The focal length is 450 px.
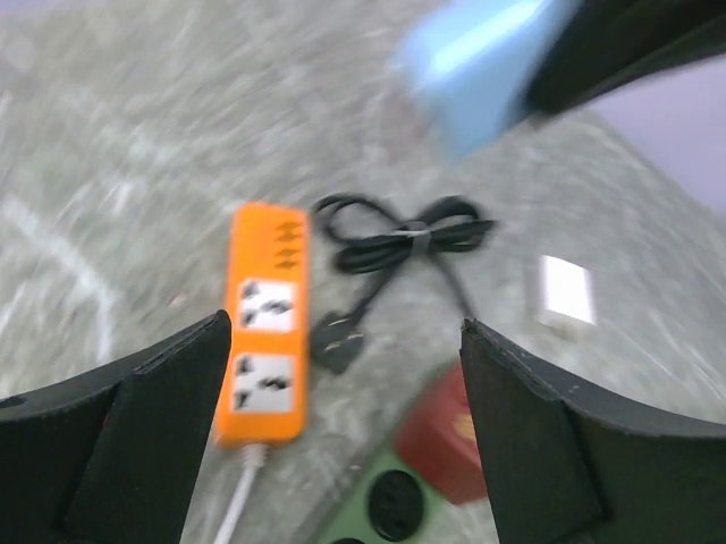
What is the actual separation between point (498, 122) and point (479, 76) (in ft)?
0.06

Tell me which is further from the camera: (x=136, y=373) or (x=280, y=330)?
(x=280, y=330)

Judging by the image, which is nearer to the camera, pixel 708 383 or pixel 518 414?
pixel 518 414

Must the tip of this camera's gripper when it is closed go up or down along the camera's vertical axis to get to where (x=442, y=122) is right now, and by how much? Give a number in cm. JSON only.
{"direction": "up", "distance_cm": 6.3}

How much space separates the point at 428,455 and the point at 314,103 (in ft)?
1.12

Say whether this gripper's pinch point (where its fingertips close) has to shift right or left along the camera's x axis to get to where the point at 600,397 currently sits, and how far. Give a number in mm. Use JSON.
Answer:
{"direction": "right", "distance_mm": 51}

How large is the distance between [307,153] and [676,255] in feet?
1.47

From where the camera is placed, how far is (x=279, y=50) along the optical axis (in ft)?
1.50

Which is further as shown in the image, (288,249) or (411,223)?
(411,223)

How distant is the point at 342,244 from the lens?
0.35 metres

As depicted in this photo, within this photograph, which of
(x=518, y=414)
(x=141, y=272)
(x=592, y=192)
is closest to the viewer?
(x=518, y=414)

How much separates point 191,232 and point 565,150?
0.46m

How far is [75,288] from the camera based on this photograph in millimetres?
276

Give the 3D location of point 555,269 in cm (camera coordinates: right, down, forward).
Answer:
(17.5, -0.5, 39.8)

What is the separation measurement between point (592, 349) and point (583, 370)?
0.088 feet

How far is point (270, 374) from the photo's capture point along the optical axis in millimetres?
261

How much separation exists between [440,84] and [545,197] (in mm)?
409

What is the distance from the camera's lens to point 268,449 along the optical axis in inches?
10.44

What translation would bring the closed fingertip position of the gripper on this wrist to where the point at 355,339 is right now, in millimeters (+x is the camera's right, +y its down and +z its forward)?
(2, 26, 152)

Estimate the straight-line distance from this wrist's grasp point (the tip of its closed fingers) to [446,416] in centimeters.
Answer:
9.7

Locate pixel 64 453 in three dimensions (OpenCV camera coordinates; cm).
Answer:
(-4.7, 2.8, 6.9)

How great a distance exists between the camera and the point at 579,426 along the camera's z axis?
6.8 cm

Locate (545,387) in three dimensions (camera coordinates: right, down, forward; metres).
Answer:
(0.036, 0.022, 0.088)

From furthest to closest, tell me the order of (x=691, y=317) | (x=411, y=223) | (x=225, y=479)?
(x=691, y=317) → (x=411, y=223) → (x=225, y=479)

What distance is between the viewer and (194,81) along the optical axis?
1.299 ft

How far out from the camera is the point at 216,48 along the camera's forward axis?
42.6 centimetres

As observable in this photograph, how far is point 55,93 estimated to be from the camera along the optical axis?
340mm
